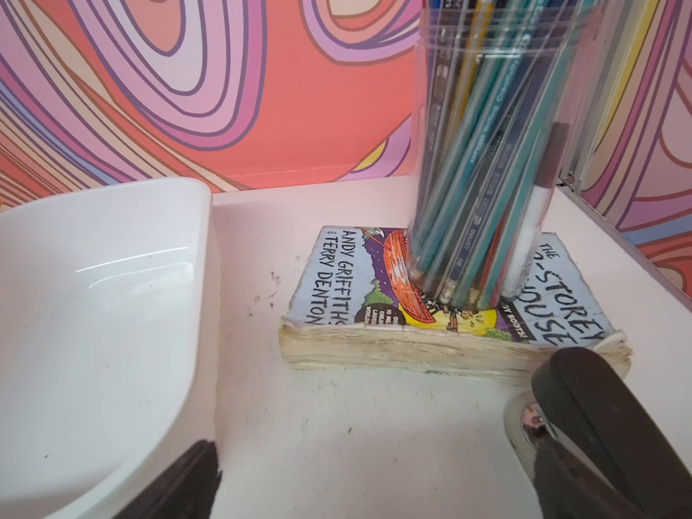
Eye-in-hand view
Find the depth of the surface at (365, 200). 38 cm
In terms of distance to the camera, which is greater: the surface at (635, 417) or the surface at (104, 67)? the surface at (104, 67)
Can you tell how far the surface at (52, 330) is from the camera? 26 cm
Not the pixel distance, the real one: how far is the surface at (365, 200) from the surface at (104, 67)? 30 cm
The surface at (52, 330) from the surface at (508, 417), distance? 31 cm
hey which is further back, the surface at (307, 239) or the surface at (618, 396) the surface at (307, 239)
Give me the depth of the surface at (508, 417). 18 cm
